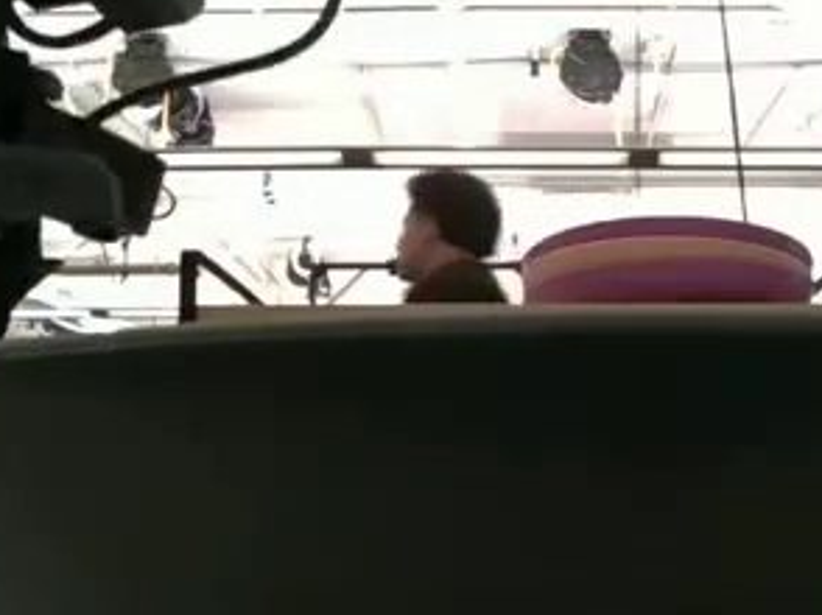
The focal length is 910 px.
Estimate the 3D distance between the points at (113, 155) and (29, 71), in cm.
3.9
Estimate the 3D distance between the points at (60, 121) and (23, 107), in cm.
1.5
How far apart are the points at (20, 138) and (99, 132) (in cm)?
8.8
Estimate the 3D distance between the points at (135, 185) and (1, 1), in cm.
7.6
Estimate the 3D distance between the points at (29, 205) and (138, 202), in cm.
9.8
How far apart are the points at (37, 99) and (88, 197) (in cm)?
8.3
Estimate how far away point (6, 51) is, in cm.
32.8
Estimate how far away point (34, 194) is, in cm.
27.0
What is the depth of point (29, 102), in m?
0.332
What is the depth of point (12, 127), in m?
0.331
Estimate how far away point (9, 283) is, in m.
0.324
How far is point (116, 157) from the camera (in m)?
0.358
